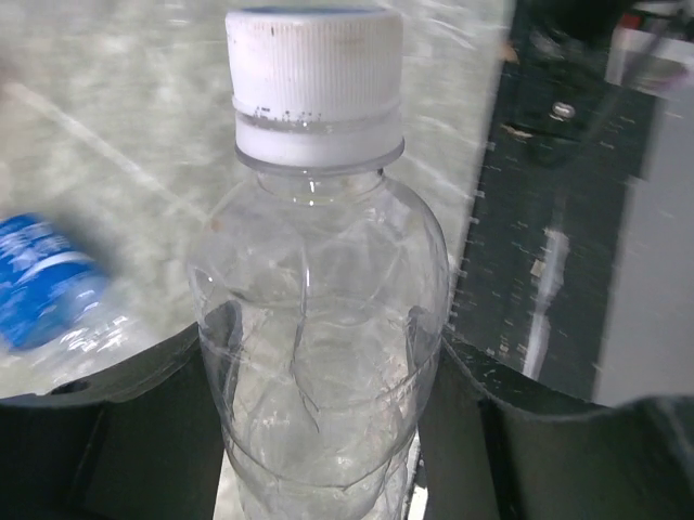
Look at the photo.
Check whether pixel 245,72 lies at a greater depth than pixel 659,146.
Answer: nope
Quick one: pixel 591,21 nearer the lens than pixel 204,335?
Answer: nope
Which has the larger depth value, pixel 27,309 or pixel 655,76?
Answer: That's pixel 655,76.
